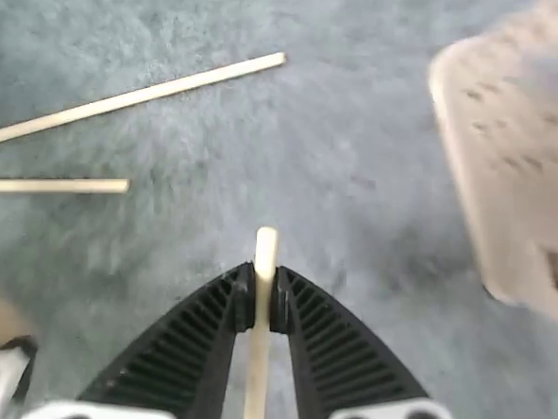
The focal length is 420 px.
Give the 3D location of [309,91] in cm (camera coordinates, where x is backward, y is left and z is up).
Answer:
(-21.7, -1.5, 6.0)

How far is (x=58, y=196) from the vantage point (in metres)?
0.22

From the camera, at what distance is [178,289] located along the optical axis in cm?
22.8

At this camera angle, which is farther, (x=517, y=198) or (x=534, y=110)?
(x=517, y=198)

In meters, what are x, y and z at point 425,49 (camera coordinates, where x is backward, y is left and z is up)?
(-0.216, -0.075, 0.082)

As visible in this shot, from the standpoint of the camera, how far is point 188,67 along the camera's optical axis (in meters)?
0.21

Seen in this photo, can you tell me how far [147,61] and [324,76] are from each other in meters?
0.09

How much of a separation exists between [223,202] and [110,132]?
65 millimetres

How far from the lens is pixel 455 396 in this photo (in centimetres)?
23.9

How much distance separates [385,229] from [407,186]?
2.5 cm

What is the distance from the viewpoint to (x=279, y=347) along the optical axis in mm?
233

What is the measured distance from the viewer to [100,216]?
0.730 ft

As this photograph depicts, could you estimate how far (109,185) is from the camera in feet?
0.72

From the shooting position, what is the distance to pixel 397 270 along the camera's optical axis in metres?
0.23

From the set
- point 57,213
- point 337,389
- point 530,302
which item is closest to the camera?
point 337,389

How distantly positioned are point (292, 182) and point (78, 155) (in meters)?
0.11

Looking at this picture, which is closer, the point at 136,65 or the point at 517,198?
the point at 517,198
